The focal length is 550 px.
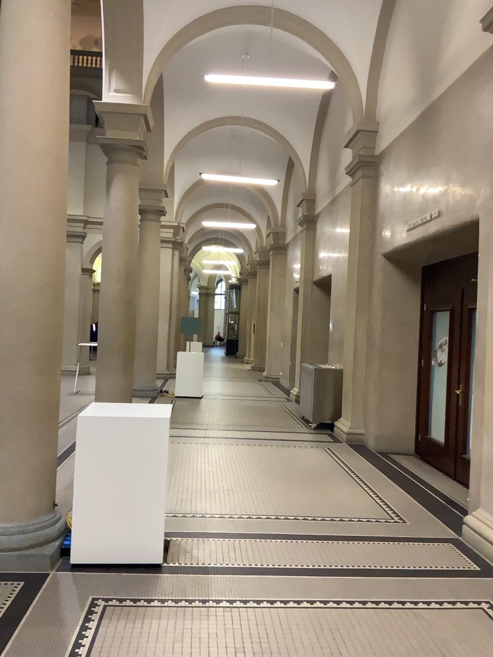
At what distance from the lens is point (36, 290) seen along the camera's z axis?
145 inches

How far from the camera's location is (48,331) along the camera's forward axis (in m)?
3.76

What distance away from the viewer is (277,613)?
312 centimetres

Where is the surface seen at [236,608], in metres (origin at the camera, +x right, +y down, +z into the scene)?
(-0.05, 1.66, 3.16)

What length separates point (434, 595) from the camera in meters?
3.39

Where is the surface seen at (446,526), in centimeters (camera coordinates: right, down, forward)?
(171, 174, 465)

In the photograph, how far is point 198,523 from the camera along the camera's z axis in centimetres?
439

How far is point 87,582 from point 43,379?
1329mm

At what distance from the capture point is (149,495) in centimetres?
362

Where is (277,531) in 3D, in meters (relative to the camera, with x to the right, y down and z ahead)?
(0.25, 1.65, 4.31)

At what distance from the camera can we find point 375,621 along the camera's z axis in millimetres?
3080

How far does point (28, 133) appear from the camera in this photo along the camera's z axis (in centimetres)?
365

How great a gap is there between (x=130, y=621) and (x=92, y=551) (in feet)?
2.39

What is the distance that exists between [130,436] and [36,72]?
251 centimetres

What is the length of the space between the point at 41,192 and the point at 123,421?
1.64 meters

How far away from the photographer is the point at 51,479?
384 centimetres
